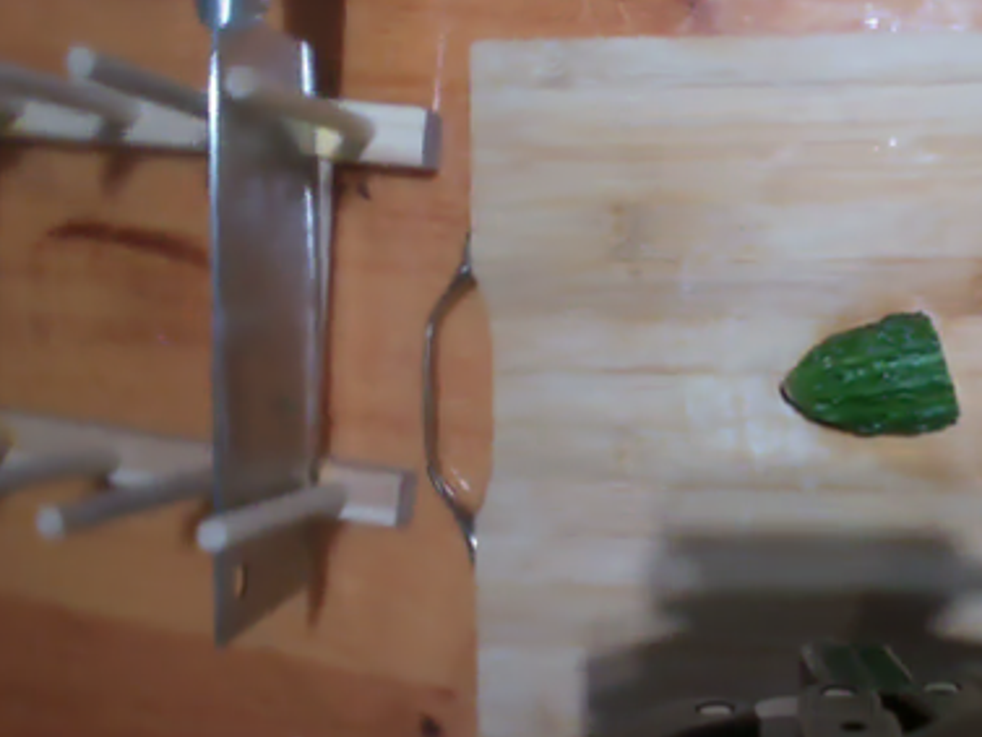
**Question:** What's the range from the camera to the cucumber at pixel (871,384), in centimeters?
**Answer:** About 35.9 centimeters

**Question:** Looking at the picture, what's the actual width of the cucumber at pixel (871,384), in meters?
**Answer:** About 0.032 meters

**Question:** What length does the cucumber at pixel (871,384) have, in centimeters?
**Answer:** About 4.9 centimeters

